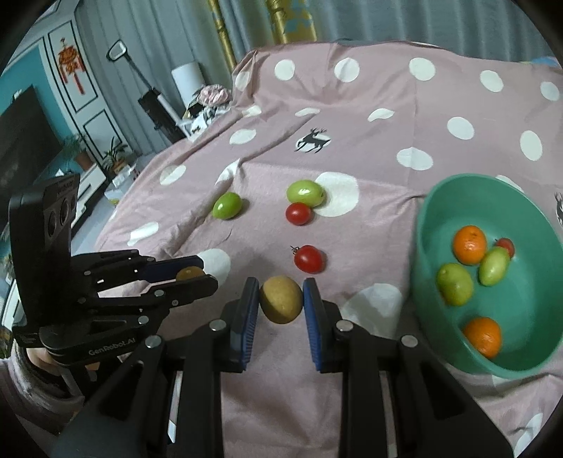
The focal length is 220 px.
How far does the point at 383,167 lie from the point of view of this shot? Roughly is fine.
It's 31 cm away.
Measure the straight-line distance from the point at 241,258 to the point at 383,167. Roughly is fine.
It's about 26 cm.
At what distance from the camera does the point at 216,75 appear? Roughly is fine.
Roughly 102 cm from the viewpoint.
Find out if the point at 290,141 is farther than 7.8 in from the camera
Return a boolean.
True
